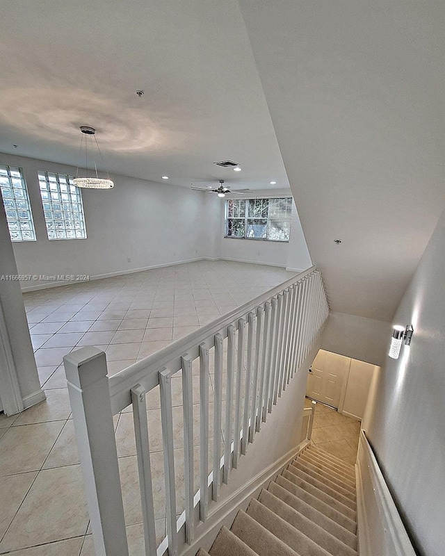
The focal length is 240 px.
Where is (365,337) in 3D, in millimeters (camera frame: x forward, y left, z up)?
(4125, -2447, -1018)

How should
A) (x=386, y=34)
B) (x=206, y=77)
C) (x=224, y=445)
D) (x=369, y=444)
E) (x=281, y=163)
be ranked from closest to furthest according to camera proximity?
(x=386, y=34)
(x=224, y=445)
(x=206, y=77)
(x=369, y=444)
(x=281, y=163)

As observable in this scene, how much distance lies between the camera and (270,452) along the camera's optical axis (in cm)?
229

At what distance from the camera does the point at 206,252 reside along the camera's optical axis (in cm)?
888

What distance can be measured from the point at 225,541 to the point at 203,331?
4.17 feet

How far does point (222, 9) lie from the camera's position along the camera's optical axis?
1255mm

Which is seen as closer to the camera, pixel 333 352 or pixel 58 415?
pixel 58 415

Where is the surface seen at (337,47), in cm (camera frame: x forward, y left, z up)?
(108, -51, 103)

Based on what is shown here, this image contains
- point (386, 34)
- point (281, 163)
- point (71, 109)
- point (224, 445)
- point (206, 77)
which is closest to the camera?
point (386, 34)

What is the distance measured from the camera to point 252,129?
2740mm

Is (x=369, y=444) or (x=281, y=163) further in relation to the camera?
(x=281, y=163)

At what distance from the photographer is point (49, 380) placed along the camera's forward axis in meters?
2.26

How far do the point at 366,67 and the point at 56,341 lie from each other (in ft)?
12.1

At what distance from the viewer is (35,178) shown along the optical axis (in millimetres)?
4625

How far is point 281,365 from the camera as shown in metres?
2.21

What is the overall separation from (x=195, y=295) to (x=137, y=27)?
3.93 meters

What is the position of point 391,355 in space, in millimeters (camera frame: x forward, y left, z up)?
(2641, -1848, -850)

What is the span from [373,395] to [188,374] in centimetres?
469

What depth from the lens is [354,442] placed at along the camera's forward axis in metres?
5.22

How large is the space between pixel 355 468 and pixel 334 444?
1658 millimetres

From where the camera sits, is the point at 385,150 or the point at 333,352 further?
the point at 333,352

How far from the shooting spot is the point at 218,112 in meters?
2.37

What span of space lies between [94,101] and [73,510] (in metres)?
3.02
